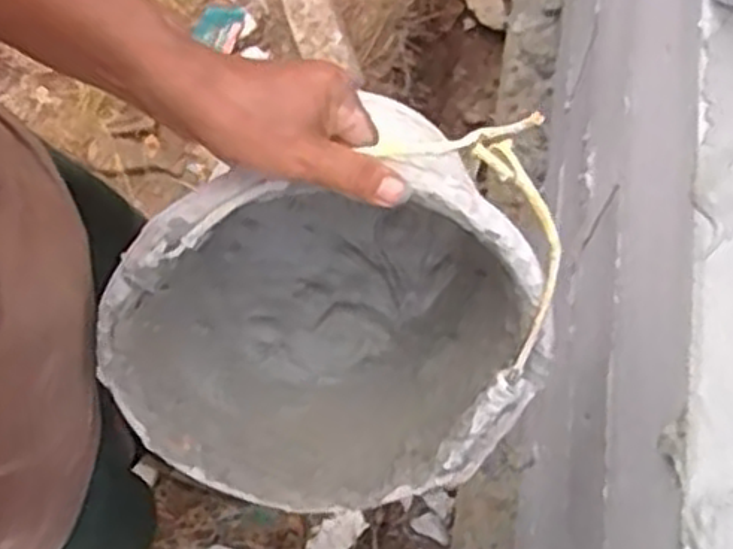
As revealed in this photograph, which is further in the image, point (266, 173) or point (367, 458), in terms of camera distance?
point (367, 458)

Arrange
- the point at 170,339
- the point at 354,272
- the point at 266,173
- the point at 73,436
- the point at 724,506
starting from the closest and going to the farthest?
the point at 724,506 → the point at 266,173 → the point at 73,436 → the point at 170,339 → the point at 354,272

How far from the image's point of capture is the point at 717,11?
501 millimetres

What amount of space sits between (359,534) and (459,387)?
0.688m

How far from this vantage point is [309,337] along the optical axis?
2.352ft

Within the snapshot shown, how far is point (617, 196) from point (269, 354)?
0.286 metres

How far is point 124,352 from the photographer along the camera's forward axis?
22.98 inches

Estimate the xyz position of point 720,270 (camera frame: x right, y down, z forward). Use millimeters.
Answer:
(177, -2, 469)

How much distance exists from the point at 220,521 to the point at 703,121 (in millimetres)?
856

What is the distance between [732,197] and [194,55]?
0.903 feet

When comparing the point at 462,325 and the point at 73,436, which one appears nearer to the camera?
the point at 73,436

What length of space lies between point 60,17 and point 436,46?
1.239m

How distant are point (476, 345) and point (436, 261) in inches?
4.19

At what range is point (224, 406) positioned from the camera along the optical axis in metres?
0.677

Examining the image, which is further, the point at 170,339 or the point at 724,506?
the point at 170,339

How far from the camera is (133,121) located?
1.398m

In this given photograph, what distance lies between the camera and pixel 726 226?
0.471 m

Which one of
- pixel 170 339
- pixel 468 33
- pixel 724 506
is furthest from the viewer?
pixel 468 33

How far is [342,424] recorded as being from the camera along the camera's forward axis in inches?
27.24

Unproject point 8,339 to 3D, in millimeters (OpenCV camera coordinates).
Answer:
(-161, 29, 424)

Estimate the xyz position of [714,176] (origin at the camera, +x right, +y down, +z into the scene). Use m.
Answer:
(0.176, -0.050, 0.476)

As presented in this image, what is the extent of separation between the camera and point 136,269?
21.10 inches

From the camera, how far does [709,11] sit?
1.648 ft
